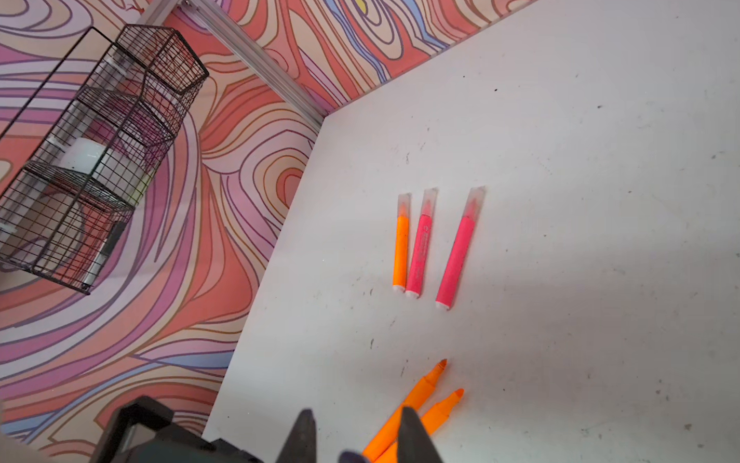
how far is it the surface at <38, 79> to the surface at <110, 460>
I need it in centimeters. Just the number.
62.6

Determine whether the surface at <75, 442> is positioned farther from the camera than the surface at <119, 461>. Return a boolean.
True

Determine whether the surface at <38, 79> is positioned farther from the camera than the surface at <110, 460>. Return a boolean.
True

